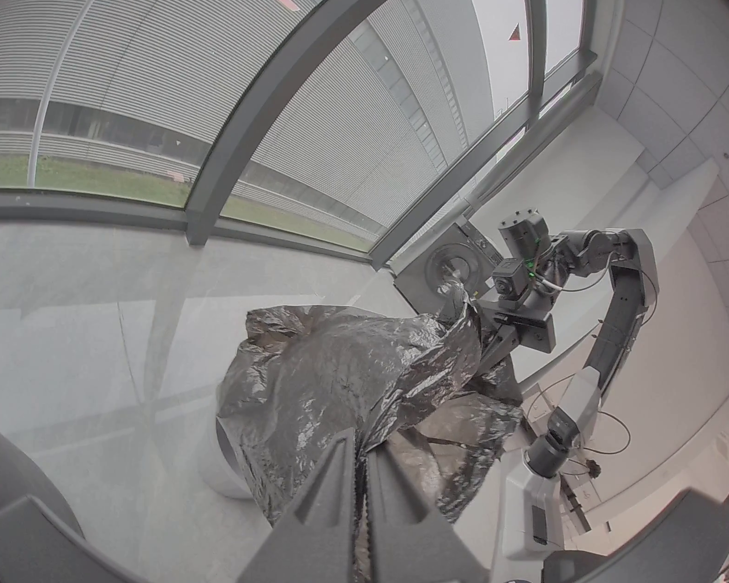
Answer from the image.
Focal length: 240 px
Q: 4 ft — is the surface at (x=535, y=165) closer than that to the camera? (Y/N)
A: N
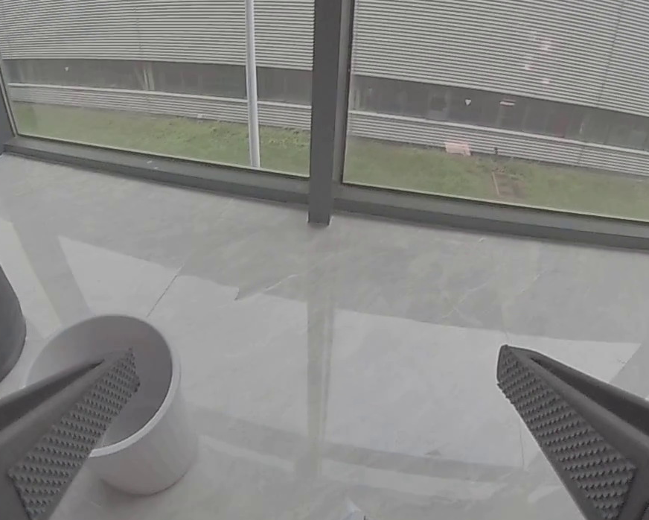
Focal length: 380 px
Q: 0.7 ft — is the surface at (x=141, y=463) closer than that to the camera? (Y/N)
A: N
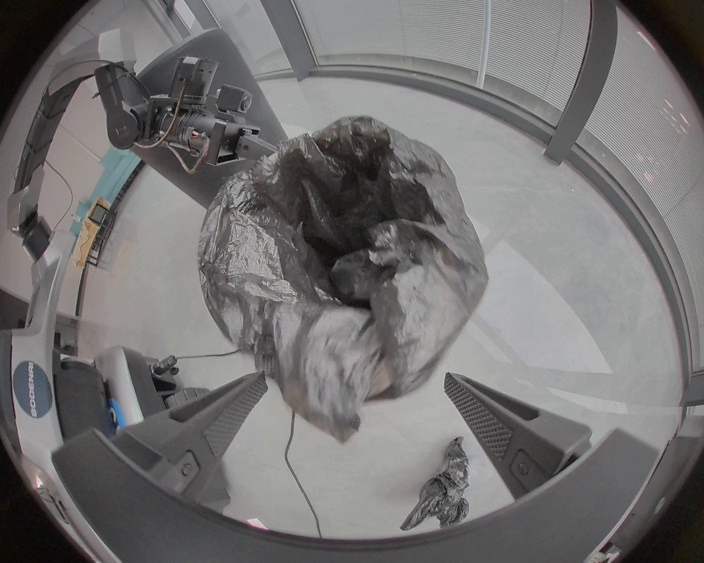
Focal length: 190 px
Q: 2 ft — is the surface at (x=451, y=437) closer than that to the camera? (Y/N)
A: Y
